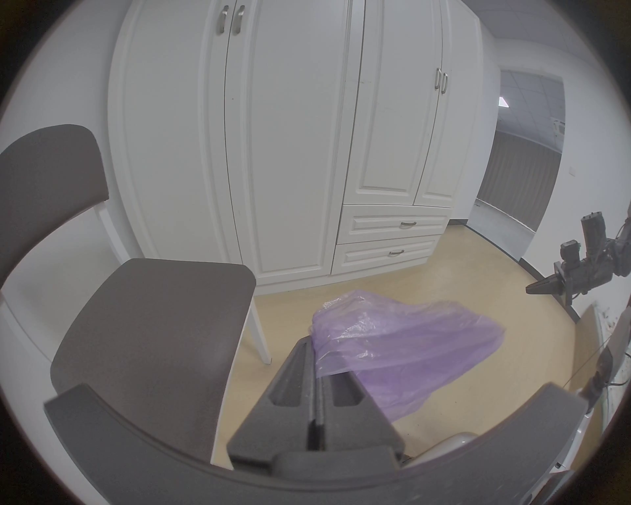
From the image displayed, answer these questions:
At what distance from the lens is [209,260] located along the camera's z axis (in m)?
0.598

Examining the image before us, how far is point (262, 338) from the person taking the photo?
1.421 ft

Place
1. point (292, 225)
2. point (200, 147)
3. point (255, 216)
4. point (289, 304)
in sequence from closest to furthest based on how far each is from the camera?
1. point (200, 147)
2. point (255, 216)
3. point (292, 225)
4. point (289, 304)

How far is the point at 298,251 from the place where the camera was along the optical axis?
0.710m

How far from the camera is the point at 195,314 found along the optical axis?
214mm

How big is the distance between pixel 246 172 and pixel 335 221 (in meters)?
0.374

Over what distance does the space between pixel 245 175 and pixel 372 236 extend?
1.968 ft

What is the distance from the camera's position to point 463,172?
2.400ft

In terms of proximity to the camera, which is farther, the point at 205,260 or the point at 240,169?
the point at 205,260

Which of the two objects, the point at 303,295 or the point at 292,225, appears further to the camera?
the point at 303,295

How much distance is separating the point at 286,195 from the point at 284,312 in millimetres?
498

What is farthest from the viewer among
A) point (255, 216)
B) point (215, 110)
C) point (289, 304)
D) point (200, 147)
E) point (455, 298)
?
point (455, 298)

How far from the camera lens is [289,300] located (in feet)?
2.622

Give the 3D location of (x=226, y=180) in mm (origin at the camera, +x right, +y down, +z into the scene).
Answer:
(-274, -223, 465)

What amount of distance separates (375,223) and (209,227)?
674 millimetres

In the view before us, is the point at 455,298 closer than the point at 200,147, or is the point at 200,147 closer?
the point at 200,147

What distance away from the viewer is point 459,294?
0.876 metres

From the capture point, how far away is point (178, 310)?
214 mm

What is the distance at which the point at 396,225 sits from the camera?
0.788 metres

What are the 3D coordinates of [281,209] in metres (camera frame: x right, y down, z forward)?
(-0.118, -0.155, 0.579)

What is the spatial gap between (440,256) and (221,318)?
5.179ft

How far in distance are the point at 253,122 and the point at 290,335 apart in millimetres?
750

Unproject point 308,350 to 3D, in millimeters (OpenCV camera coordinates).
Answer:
(-3, 45, 72)
